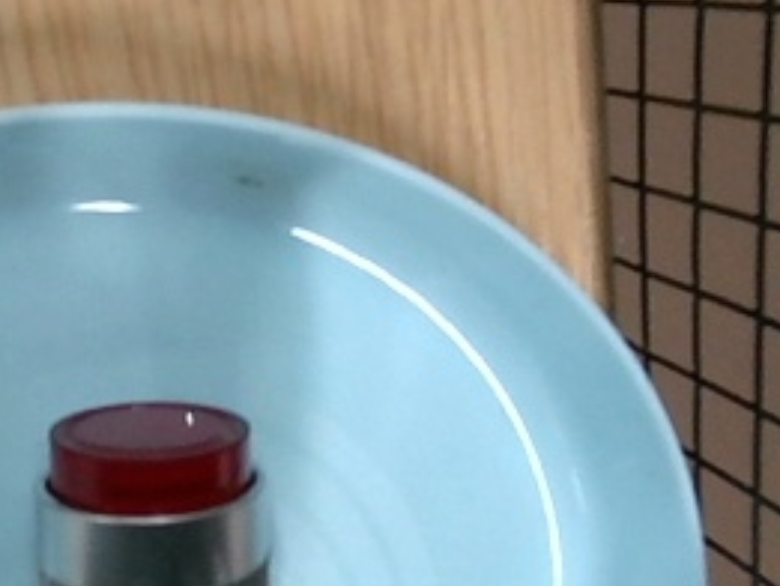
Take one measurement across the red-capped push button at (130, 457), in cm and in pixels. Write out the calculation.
True span ≈ 2.2 cm
Opposite edges: (52, 457), (249, 457)
Span in pixels = 249 - 52 = 197 px
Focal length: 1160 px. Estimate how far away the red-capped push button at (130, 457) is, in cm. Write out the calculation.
Depth = focal length * true span / span in pixels = 1160 * 2.2 / 197 = 13.0 cm
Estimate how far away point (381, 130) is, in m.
0.16
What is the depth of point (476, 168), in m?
0.17
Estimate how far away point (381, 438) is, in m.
0.17
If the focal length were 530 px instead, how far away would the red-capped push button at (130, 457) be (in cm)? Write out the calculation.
Depth = focal length * true span / span in pixels = 530 * 2.2 / 197 = 5.9 cm
